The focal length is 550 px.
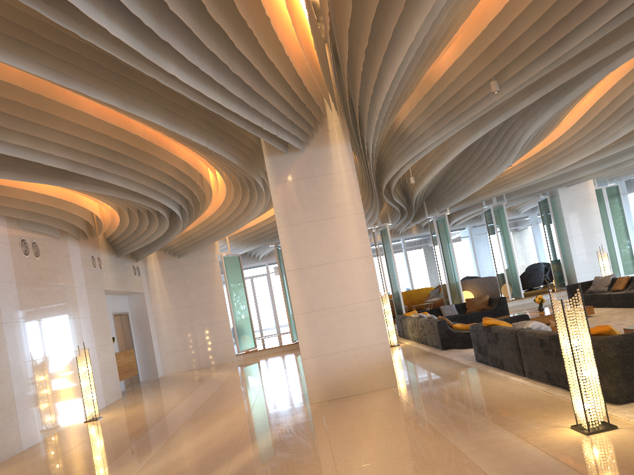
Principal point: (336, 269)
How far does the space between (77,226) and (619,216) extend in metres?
16.7

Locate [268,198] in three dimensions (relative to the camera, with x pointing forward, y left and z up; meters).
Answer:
(11.34, 1.40, 1.45)

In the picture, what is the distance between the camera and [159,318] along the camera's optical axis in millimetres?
17146

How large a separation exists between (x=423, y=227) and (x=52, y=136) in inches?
747

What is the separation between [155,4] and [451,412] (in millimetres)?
4583

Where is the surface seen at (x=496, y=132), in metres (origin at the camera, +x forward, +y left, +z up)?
(10.17, -2.97, 2.54)

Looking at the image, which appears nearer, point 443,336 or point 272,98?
point 272,98

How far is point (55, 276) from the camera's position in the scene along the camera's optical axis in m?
10.5

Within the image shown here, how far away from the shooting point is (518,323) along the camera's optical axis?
7.19 m

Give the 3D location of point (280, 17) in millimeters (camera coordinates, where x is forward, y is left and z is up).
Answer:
(5612, 571, 2580)

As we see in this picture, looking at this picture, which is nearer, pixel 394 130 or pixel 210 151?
pixel 210 151

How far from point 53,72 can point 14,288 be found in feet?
18.7

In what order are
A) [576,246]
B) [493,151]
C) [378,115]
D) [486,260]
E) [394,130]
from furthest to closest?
1. [486,260]
2. [576,246]
3. [493,151]
4. [394,130]
5. [378,115]

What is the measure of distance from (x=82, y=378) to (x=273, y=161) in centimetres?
563

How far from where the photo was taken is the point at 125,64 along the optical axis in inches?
197

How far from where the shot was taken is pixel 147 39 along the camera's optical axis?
4.35m

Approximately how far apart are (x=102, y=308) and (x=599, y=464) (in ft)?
38.2

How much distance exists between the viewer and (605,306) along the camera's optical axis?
12.3 m

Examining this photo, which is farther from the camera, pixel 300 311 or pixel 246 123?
pixel 300 311

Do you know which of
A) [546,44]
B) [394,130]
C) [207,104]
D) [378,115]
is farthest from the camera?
[394,130]

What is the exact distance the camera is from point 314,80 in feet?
24.0

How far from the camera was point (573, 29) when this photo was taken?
5709 mm

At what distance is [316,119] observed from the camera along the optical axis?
7854 millimetres
